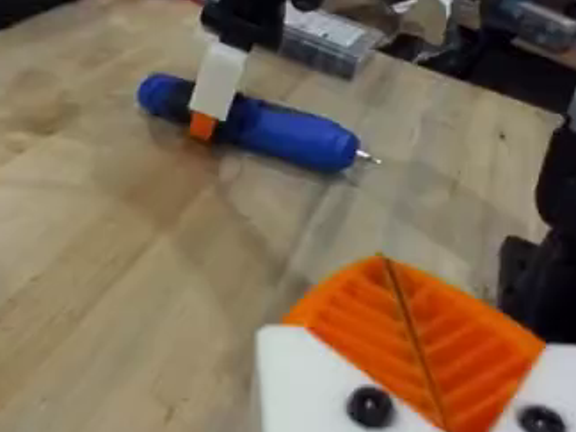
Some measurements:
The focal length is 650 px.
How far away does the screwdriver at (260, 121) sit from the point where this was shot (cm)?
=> It's roughly 57.6cm from the lens.
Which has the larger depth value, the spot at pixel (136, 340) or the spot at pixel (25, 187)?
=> The spot at pixel (25, 187), by depth.
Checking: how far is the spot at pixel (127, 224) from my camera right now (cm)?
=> That's 45.7cm.
